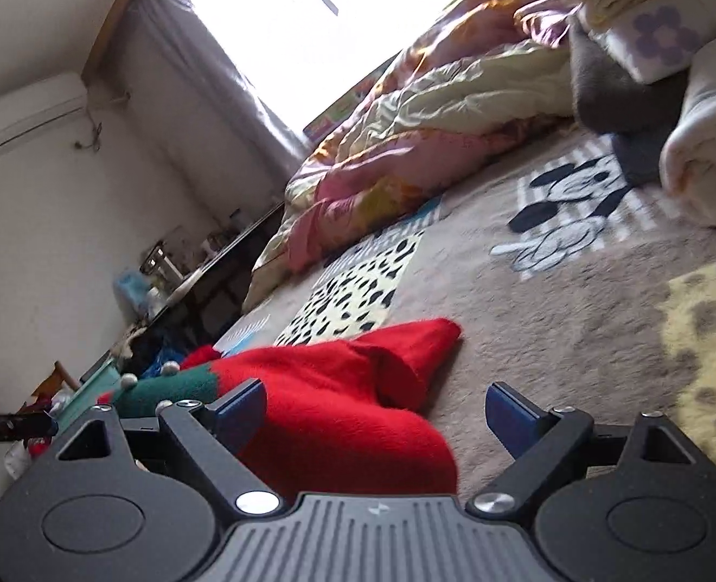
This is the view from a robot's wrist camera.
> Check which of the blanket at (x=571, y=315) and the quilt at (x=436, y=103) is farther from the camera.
quilt
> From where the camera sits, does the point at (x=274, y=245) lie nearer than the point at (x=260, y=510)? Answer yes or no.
no
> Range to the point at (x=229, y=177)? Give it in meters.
2.272
